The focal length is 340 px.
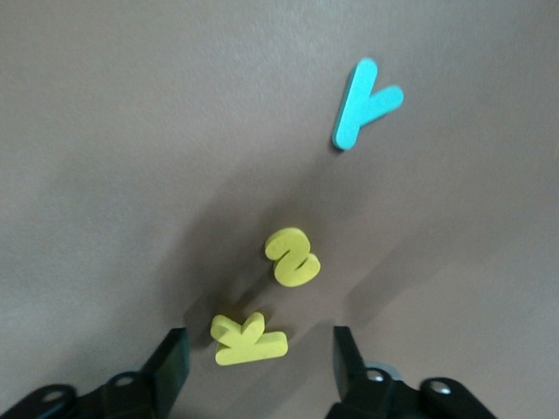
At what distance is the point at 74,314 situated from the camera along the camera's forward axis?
14.7cm

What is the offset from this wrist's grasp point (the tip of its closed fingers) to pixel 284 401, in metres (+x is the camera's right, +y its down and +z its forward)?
(0.011, 0.033, 0.006)

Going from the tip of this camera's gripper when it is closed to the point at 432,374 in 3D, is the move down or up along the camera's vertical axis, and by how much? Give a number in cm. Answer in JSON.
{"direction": "down", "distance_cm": 2.3}

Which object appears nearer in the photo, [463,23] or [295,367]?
[463,23]

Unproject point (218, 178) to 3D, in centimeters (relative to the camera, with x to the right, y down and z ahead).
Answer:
(-2.6, -1.4, 14.0)

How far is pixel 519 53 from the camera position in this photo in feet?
0.47

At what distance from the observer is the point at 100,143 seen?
13.2cm

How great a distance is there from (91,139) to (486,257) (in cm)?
18.4

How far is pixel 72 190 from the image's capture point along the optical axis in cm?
13.5

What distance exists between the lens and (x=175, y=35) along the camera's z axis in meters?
0.13

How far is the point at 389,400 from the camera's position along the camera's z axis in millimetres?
100

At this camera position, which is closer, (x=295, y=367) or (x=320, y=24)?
(x=320, y=24)

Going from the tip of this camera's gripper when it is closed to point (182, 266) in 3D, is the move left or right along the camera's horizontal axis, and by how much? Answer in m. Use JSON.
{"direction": "left", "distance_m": 0.033}

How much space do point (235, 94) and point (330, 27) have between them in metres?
0.05

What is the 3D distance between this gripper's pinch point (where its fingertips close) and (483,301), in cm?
11.3

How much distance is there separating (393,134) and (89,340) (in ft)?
0.53

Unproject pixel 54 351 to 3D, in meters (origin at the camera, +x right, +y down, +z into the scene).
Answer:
(-0.102, 0.062, 0.150)

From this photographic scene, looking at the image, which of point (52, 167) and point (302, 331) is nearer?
point (52, 167)

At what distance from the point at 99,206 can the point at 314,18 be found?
11.4 cm

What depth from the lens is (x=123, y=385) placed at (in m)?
0.11

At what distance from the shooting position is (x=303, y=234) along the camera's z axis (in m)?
0.15

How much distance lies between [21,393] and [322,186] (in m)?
0.17

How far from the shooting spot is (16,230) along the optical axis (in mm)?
136

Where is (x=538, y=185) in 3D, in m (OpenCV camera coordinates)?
(0.121, -0.013, 0.158)

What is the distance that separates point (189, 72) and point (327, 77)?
5.4 centimetres
